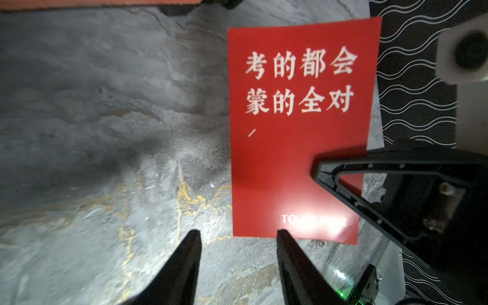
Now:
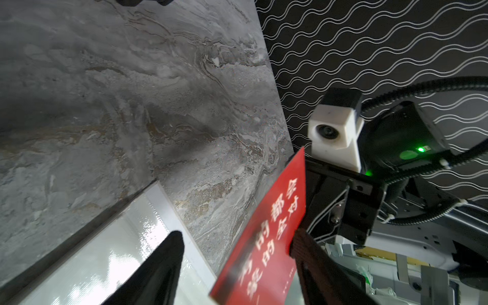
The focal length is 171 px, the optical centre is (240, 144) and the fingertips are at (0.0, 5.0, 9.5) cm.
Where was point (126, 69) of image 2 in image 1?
[161, 108]
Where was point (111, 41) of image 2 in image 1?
[145, 70]
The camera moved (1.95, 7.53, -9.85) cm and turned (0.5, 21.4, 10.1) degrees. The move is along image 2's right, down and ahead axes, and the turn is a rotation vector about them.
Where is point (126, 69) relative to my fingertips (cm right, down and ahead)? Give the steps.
Match in image 1: (161, 108)
Lens distortion: small
Without the rotation = (161, 108) rotated by (-0.5, -21.4, -10.1) degrees = (55, 124)
Parallax in x = 55 - 126 = -71 px
Pixels from centre = 55 - 240 = -185 px
Depth = (focal length * move right - pixels from centre * move ahead) / parallax = (171 * 1.95 - (-185) * (-9.85)) / (-71) = (333.45 - 1822.25) / (-71) = -1488.8 / (-71) = 21.0 cm
Right of the camera ~ -14.0 cm
Down from the camera ~ -8.7 cm
Offset = (right, down, depth) - fingertips = (-14.0, -8.7, 21.0) - (0.0, 5.0, 9.5) = (-14.0, -13.7, 11.5) cm
Would the fingertips close on that exact spot? no
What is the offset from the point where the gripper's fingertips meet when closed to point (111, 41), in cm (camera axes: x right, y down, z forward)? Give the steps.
Match in image 1: (145, 70)
Lens distortion: small
Without the rotation = (145, 70) rotated by (-0.5, -21.4, -10.1) degrees = (15, 75)
Parallax in x = 15 - 111 = -96 px
Pixels from centre = 15 - 240 = -225 px
Depth = (focal length * move right - pixels from centre * move ahead) / parallax = (171 * 1.95 - (-225) * (-9.85)) / (-96) = (333.45 - 2216.25) / (-96) = -1882.8 / (-96) = 19.6 cm
Right of the camera ~ -14.8 cm
Down from the camera ~ -11.0 cm
Offset = (right, down, depth) - fingertips = (-14.8, -11.0, 19.6) - (0.0, 5.0, 9.5) = (-14.8, -16.0, 10.1) cm
Would the fingertips close on that exact spot? no
